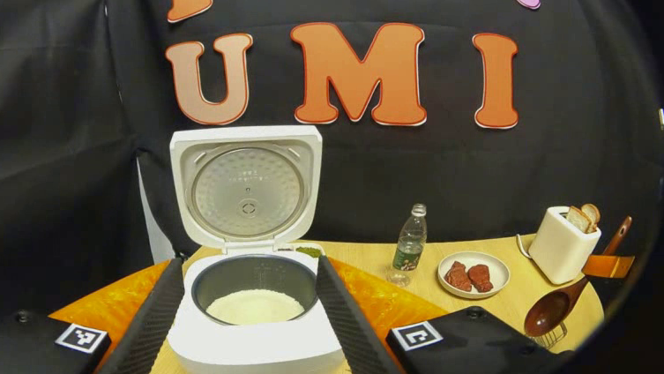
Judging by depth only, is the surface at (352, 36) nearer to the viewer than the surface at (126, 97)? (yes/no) Yes.
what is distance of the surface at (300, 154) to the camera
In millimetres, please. Around 432 millimeters.
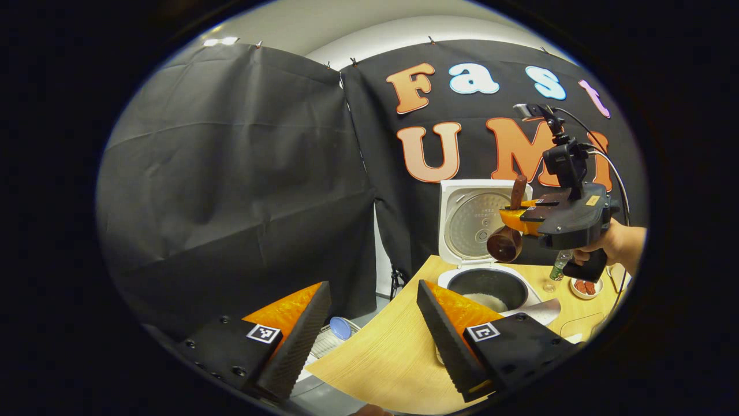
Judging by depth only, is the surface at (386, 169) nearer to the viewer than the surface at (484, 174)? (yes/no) No.
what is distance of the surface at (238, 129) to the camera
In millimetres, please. Around 438 millimeters.
